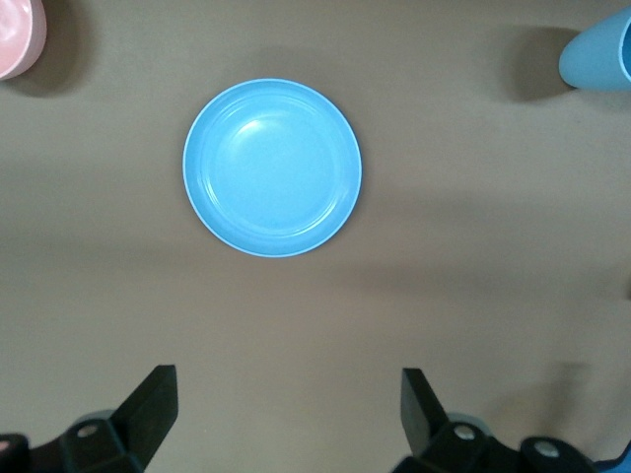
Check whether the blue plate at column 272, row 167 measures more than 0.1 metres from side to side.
yes

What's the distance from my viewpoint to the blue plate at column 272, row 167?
44.1 centimetres

